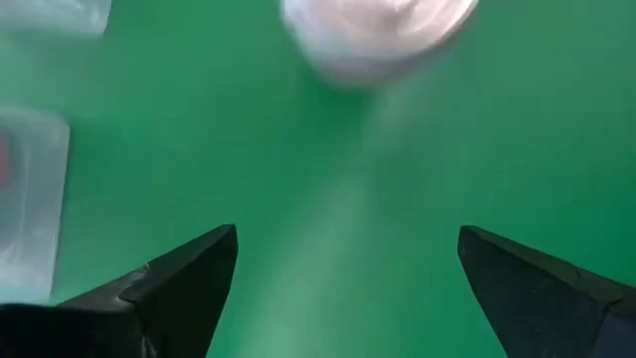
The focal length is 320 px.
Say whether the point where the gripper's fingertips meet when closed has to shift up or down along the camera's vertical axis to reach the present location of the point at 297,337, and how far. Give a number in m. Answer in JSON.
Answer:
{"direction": "down", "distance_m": 0.099}

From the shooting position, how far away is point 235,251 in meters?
0.105

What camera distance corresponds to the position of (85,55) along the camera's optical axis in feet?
0.655

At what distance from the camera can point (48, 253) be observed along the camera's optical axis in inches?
8.99

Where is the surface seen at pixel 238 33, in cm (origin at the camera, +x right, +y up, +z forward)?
(-5.1, 9.2, 19.7)

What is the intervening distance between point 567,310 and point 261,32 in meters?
0.197

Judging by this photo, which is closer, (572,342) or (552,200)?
(572,342)

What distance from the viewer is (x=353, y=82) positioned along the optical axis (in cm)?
20.2

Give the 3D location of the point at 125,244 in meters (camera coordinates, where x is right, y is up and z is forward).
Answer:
(-0.139, -0.044, 0.227)

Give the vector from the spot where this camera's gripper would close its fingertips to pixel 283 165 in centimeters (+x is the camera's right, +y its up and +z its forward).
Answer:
(-3.5, 3.0, 10.5)

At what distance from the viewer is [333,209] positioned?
0.221 metres

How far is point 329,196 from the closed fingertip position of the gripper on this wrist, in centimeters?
11.0

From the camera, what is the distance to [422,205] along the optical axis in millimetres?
221

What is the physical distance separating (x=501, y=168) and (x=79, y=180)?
11.29 inches

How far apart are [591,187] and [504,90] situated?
93 millimetres

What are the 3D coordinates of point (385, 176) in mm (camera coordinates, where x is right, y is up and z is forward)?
(43, 4, 217)

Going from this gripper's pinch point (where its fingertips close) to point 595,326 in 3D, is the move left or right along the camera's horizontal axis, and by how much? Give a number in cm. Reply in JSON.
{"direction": "right", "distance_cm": 4.2}

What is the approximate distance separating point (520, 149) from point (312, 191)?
0.464ft

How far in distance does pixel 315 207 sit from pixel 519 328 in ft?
0.498

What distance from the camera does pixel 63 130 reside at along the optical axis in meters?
0.210

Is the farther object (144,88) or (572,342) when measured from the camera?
(144,88)

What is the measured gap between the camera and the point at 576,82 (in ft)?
0.669

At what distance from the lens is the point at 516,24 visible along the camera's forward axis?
19.7 centimetres

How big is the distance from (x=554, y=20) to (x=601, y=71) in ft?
0.151
